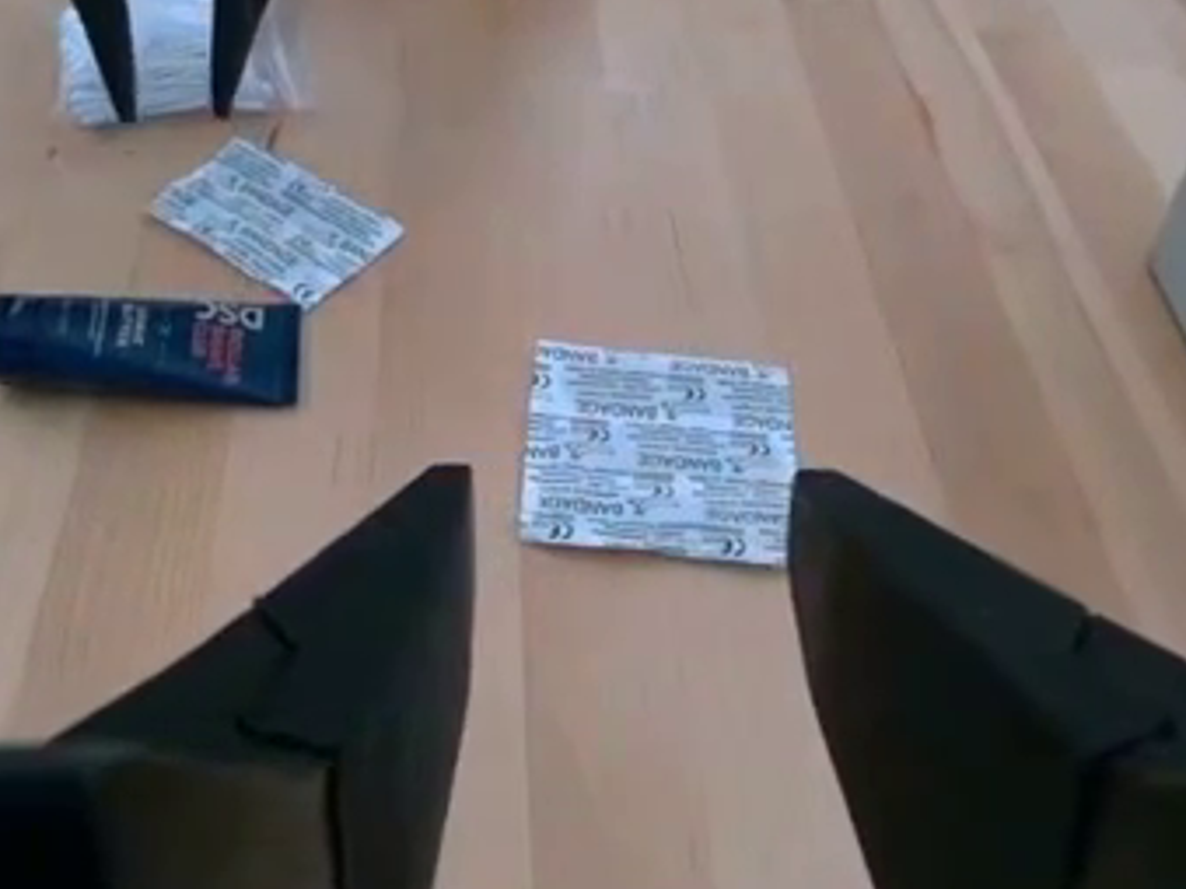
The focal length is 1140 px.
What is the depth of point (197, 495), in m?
0.358
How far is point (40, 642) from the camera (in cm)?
32.2
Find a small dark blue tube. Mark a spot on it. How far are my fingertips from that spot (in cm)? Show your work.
Where the fingertips would meet: at (647, 520), depth ≈ 10.9 cm
Small dark blue tube: at (204, 351), depth ≈ 38.2 cm
Forward = object depth − fingertip depth = 38.2 − 10.9 = 27.3 cm
Right of the fingertips ≈ -12.2 cm
Down from the fingertips ≈ -1.0 cm
Straight-line distance = √(forward² + right² + down²) = √(27.3² + (-12.2)² + (-1.0)²) = 29.9 cm
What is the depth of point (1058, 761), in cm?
6.3
